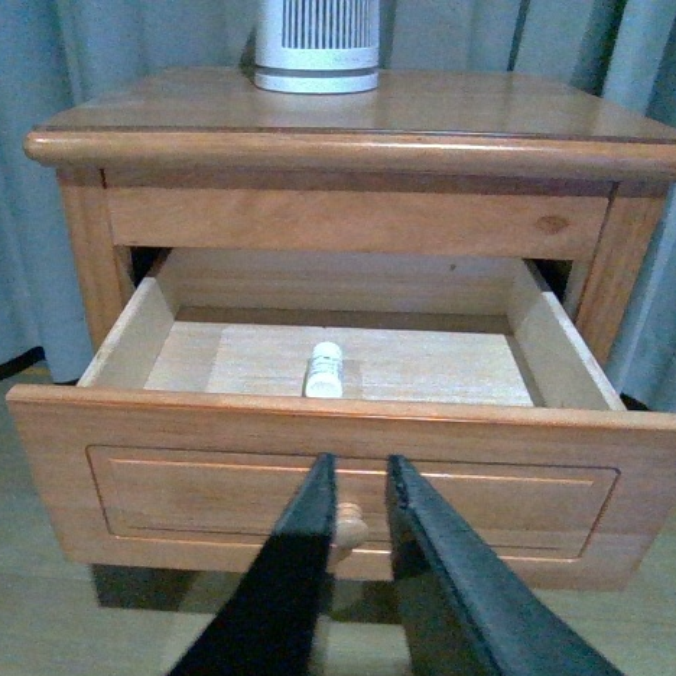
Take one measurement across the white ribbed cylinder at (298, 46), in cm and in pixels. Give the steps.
Actual size ≈ 11.8 cm
Edges: (254, 46), (379, 46)
Size in the image = 379 − 254 = 125 px
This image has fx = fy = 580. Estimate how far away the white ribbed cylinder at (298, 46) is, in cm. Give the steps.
Depth = focal length × actual size / size in the image = 580 × 11.8 / 125 = 54.8 cm
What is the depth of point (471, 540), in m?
0.077
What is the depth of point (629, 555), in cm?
32.5
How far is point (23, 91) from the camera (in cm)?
68.8
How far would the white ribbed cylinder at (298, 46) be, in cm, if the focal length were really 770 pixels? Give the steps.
Depth = focal length × actual size / size in the image = 770 × 11.8 / 125 = 72.7 cm
